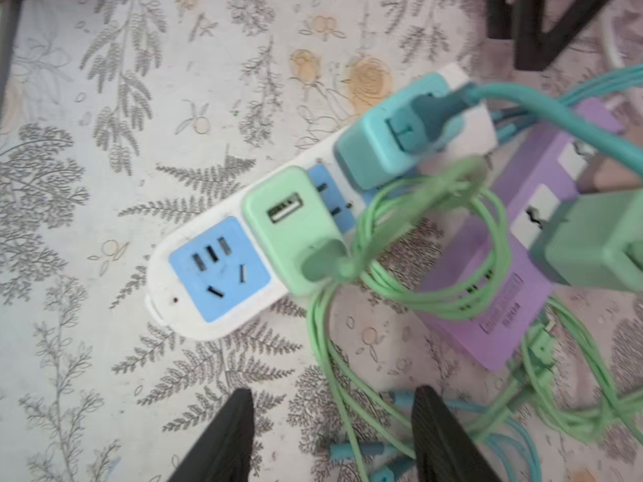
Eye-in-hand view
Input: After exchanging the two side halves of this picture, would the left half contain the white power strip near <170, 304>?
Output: No.
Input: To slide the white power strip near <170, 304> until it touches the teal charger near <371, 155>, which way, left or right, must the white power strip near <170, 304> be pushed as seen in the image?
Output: Right.
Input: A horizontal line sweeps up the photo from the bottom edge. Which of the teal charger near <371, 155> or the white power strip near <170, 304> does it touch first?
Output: The white power strip.
